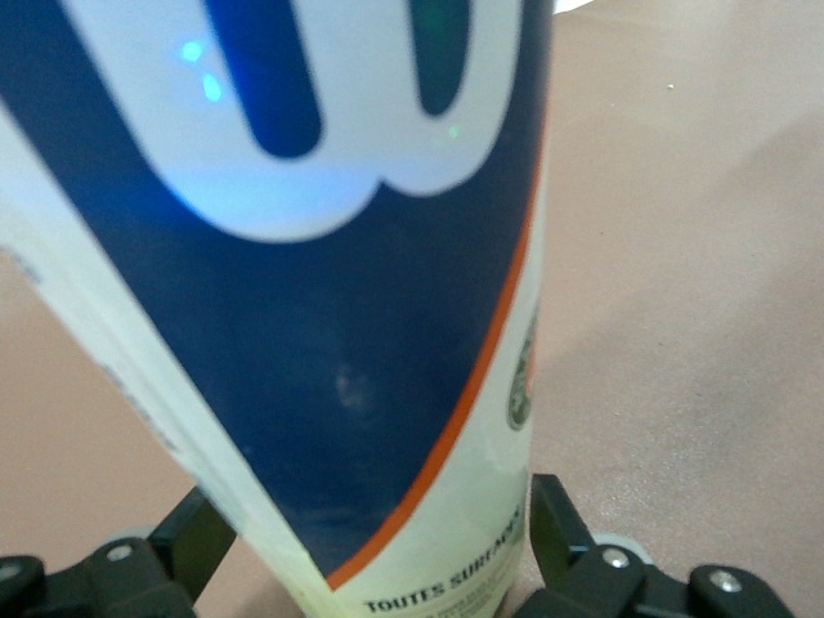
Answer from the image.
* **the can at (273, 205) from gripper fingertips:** 5.6 inches
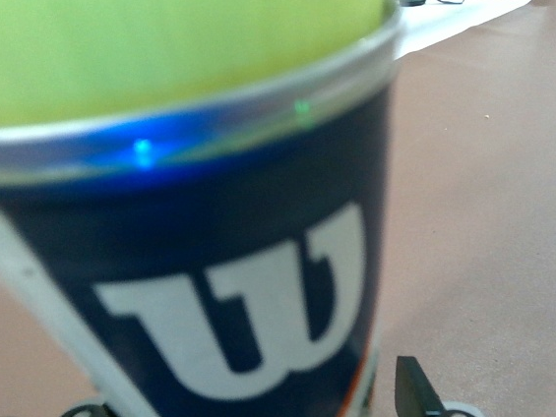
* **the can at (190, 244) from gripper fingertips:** 3.1 inches
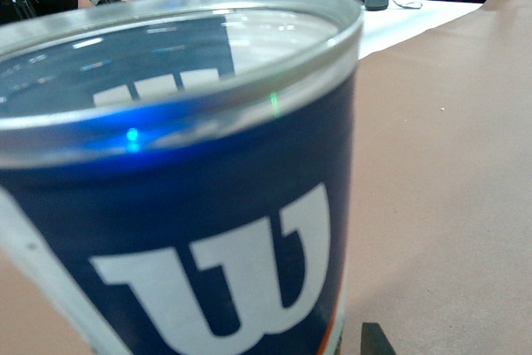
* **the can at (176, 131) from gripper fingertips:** 4.5 inches
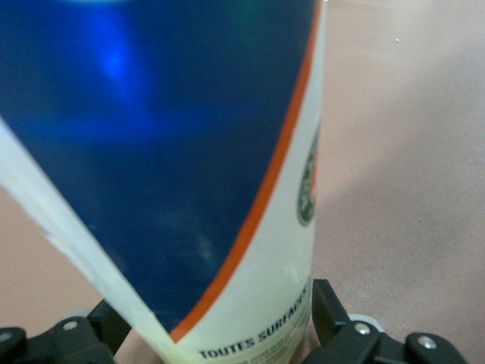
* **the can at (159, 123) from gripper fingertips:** 5.4 inches
